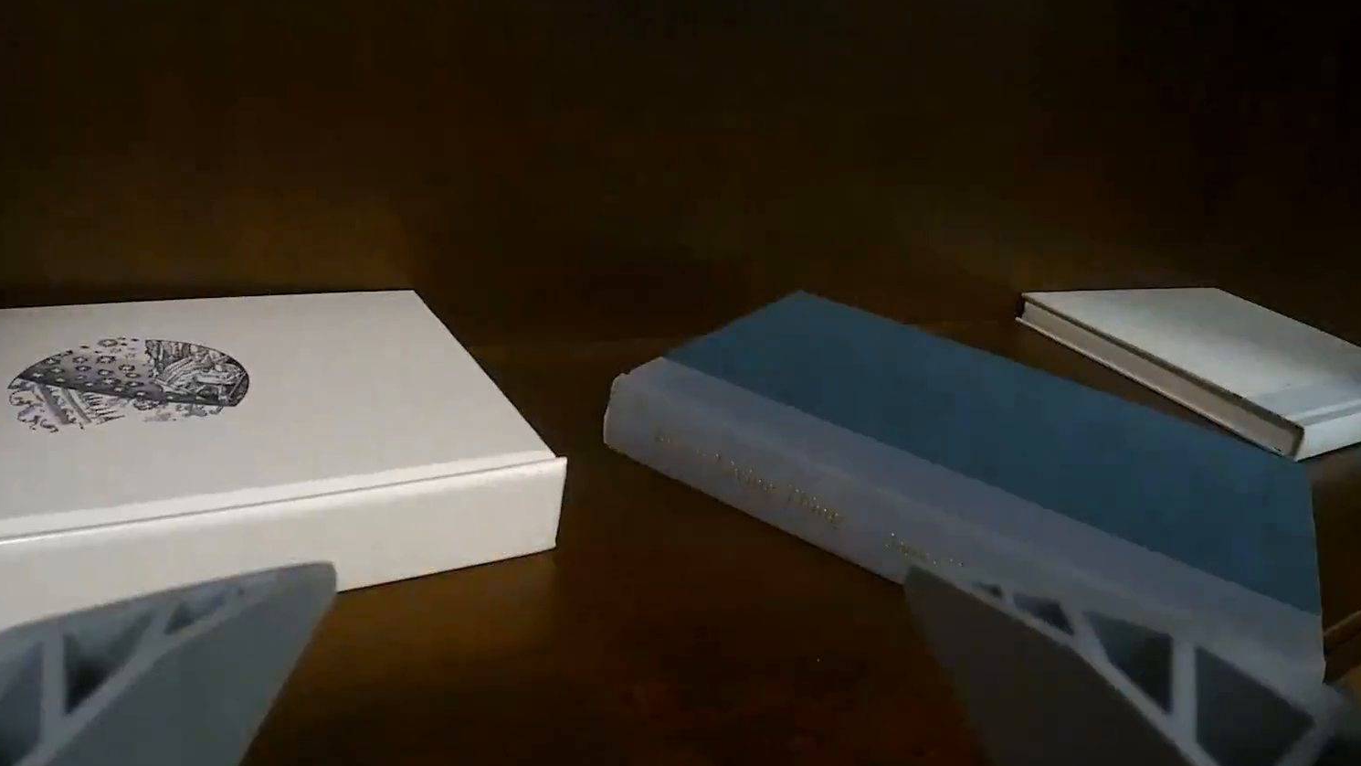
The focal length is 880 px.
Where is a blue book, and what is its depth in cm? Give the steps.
Pixel: (1007, 440)
Edge pixels: (639, 366), (1319, 591)
Span in the image = √((1319 - 639)² + (591 - 366)²) = 716 px
Physical span ≈ 24.1 cm
Depth = focal length · physical span / span in the image = 880 · 24.1 / 716 = 29.6 cm
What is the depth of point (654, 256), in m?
0.443
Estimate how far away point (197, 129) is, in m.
0.333
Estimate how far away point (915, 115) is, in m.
0.477
